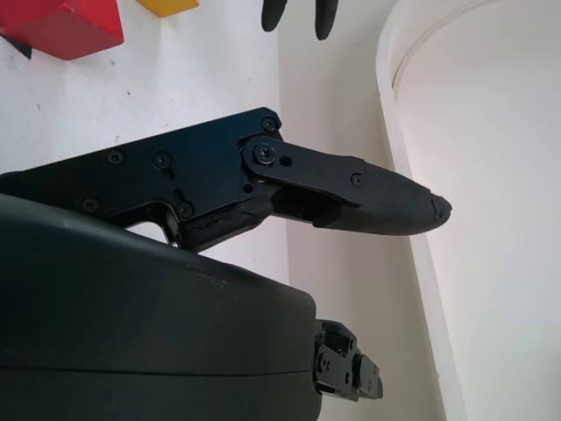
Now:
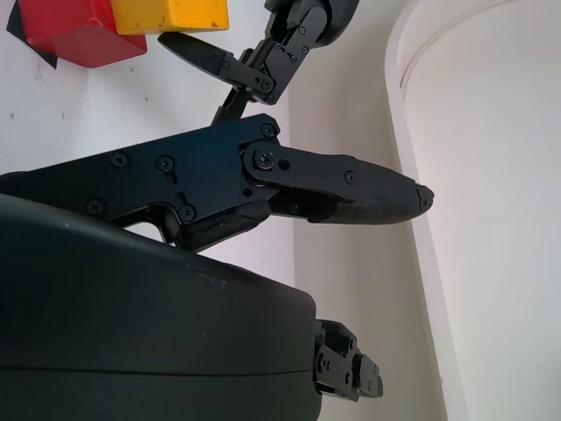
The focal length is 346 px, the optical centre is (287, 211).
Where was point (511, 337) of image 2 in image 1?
[508, 332]
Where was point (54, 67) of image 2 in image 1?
[29, 57]
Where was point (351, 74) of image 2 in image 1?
[343, 73]
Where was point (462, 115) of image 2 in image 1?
[454, 111]
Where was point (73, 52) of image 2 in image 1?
[47, 42]
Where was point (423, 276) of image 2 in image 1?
[418, 272]
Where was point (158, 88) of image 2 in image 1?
[142, 84]
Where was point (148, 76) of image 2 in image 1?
[131, 72]
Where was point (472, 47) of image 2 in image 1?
[463, 44]
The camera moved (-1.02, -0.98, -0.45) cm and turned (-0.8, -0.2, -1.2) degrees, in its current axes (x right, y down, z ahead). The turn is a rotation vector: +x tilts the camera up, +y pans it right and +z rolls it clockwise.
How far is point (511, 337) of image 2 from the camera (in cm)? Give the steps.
In image 1: (508, 332)
Lens distortion: small
With the camera's turn undone = (508, 332) rotated by (0.8, 0.2, 1.2) degrees = (506, 331)
Disparity in y = 331 − 337 = -6 px, too small to triangulate
Depth by eye ≈ 56.3 cm
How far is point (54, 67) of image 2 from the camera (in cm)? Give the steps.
In image 1: (29, 57)
Lens distortion: small
With the camera's turn undone = (29, 57) rotated by (0.8, 0.2, 1.2) degrees = (33, 46)
Disparity in x = 33 − 54 = -21 px
Pixels from centre = 33 − 287 = -254 px
Depth = (focal length × move right − pixels from centre × move ahead) / disparity = (346 × (-1.02) − (-254) × (-0.45)) / (-21) = (-352.92 − 114.3) / (-21) = -467.22 / (-21) = 22.2 cm
